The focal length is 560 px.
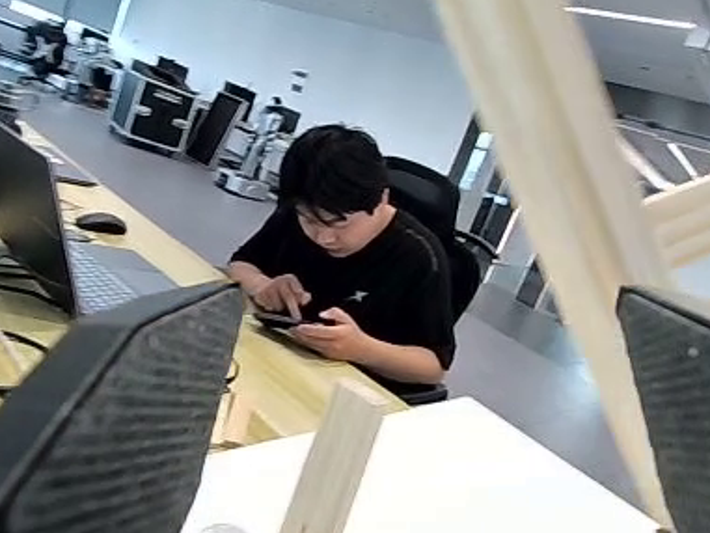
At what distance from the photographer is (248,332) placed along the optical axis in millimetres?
1066

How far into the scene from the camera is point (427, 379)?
3.615 ft

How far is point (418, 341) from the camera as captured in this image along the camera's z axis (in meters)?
1.115

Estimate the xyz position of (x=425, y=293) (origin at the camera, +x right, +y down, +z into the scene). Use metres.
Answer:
(0.142, 0.053, 1.117)

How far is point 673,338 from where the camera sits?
0.239 feet

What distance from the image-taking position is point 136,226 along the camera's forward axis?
4.843 feet

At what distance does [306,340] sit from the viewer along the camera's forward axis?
1031mm

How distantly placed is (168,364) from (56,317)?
872 mm

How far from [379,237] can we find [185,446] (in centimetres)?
106.7

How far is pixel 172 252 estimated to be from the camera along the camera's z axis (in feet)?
4.478

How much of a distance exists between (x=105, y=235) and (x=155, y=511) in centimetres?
135.7

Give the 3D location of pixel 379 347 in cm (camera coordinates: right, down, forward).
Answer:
(4.7, 15.4, 107.4)

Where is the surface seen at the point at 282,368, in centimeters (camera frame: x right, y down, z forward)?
(-11.9, 17.1, 96.7)

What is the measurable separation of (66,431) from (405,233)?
109.6cm

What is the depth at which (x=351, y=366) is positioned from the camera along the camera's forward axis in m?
1.060

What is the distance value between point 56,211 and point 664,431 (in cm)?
82.0

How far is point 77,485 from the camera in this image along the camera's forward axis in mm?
62

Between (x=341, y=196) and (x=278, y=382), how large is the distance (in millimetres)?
344
